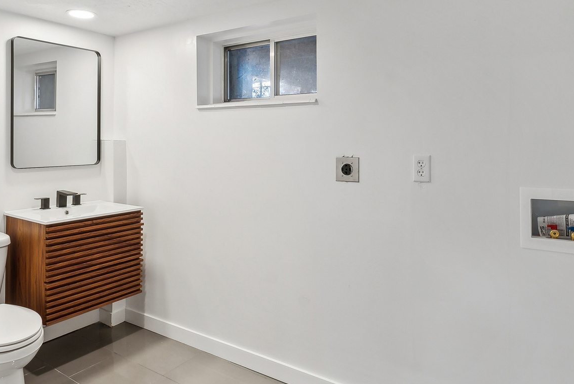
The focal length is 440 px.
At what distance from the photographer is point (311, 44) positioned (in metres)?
2.48

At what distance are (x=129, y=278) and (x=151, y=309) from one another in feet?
1.21

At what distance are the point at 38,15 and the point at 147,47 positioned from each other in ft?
2.33

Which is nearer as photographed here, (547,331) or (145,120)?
(547,331)

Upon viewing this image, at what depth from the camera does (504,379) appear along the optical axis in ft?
6.58

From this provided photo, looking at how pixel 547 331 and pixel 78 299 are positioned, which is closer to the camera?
pixel 547 331

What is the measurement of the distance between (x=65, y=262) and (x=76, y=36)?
157 cm

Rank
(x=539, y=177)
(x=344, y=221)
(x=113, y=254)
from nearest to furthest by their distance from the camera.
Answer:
(x=539, y=177) → (x=344, y=221) → (x=113, y=254)

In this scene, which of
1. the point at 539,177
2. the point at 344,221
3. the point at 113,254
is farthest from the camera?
the point at 113,254

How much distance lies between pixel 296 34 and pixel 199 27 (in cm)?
67

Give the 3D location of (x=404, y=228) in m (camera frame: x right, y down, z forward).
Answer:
(0.54, 0.16, 2.15)

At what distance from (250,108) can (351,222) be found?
2.91ft

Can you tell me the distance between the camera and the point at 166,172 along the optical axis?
9.87 ft

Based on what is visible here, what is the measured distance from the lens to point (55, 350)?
9.40 feet

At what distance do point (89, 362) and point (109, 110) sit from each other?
1.72 metres

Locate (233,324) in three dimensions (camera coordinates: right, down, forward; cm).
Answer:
(-34, 80, 280)

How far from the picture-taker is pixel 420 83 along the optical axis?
2.04m

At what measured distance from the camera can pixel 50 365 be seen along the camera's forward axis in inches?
105

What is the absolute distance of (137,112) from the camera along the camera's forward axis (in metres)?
3.10

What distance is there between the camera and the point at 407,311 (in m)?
2.19

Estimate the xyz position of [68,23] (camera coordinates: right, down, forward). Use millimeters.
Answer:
(-1496, -1152, 2793)

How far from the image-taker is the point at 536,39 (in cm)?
178

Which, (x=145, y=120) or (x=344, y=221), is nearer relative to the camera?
(x=344, y=221)
